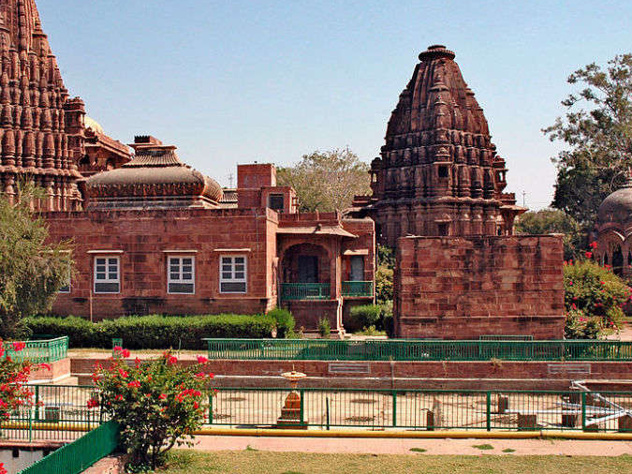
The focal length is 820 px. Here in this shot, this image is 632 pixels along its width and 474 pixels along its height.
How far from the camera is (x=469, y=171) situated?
173ft

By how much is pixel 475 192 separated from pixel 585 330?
2591 centimetres

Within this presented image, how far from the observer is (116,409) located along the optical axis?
45.1 ft

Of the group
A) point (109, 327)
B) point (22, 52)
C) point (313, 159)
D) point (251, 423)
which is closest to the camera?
point (251, 423)

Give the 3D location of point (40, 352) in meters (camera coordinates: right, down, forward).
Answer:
(-7.55, 3.18, 21.91)

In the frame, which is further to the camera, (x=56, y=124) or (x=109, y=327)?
(x=56, y=124)

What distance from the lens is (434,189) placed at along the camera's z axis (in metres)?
51.8

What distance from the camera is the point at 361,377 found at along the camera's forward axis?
73.1 feet

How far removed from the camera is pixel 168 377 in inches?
558

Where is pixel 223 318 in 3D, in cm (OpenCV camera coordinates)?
(-306, 267, 2671)

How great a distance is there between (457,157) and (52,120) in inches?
985

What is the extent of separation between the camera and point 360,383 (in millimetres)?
22181

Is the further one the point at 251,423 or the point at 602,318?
the point at 602,318

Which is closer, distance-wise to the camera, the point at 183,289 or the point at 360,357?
the point at 360,357

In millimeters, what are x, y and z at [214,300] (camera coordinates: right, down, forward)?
(-3491, 2182, 27953)

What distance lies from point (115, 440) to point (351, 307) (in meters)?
19.9

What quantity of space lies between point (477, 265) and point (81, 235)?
13.7 meters

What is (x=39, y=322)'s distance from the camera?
2686 cm

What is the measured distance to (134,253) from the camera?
2833 cm

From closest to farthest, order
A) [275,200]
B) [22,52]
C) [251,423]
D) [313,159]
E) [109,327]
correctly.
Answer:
[251,423] < [109,327] < [275,200] < [22,52] < [313,159]

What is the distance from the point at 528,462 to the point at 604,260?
40.3 metres

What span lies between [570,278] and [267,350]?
13.8 metres

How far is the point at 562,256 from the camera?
26474 millimetres
